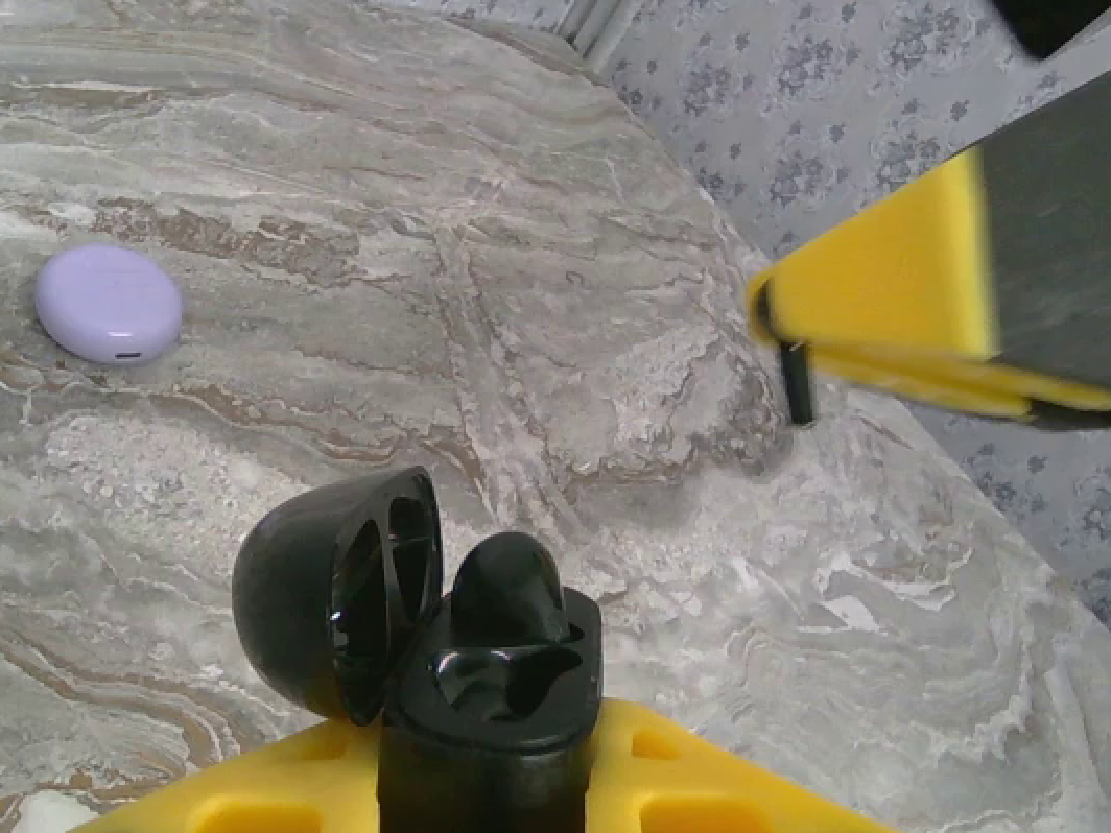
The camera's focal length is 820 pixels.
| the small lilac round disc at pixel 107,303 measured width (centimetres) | 5 |
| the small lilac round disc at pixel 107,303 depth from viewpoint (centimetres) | 28 |
